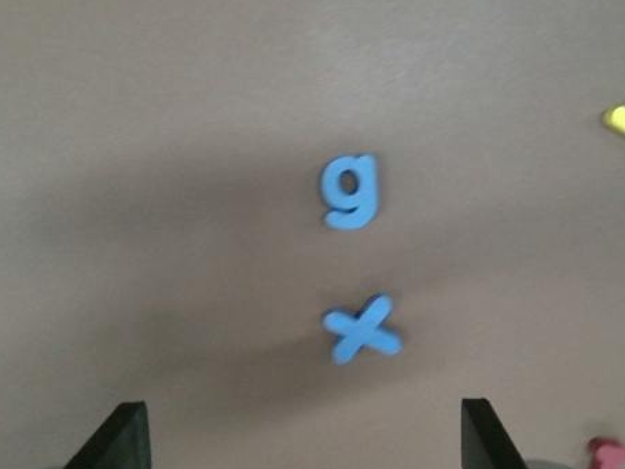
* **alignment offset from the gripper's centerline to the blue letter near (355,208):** Right: 0.02 m / up: 0.05 m.
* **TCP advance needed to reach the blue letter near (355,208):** 0.08 m.
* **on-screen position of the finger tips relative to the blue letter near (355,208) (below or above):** Below.
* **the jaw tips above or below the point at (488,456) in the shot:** Above.
